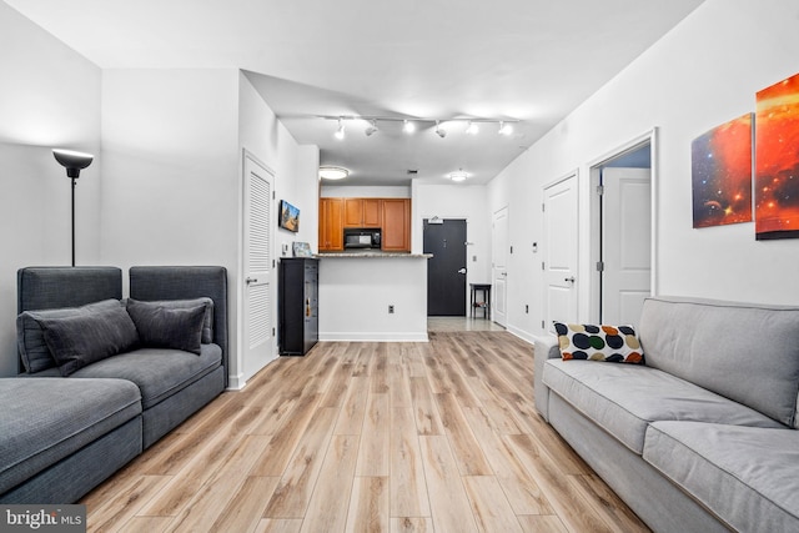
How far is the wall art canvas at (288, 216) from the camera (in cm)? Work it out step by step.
Edge pixels: (289, 202), (289, 231)
Real size ≈ 34.7 cm
Apparent size = 231 − 202 = 29 px
Focal length ≈ 360 px
Distance = focal length × real size / apparent size = 360 × 34.7 / 29 = 430.8 cm
